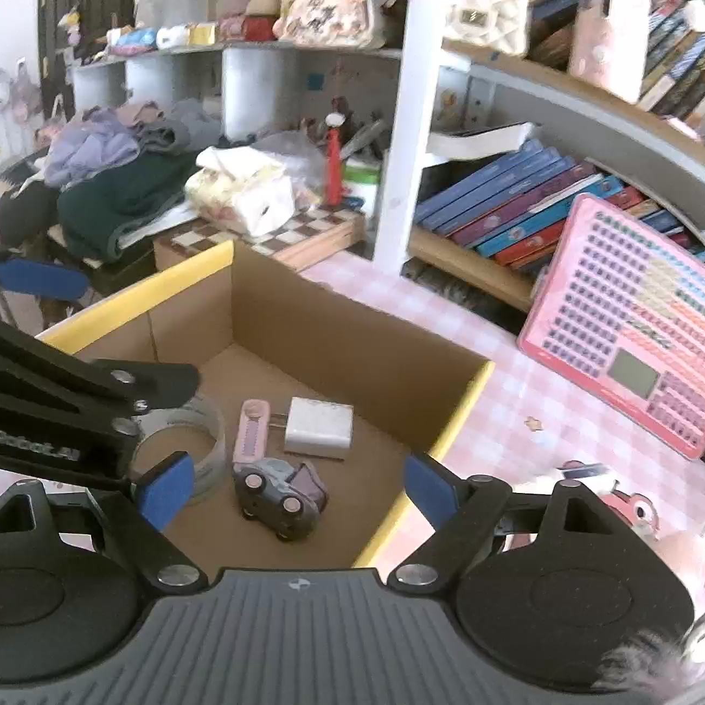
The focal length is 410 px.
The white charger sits 13 inches from the camera.
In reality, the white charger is 2 inches wide.
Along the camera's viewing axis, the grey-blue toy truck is 10 inches out.
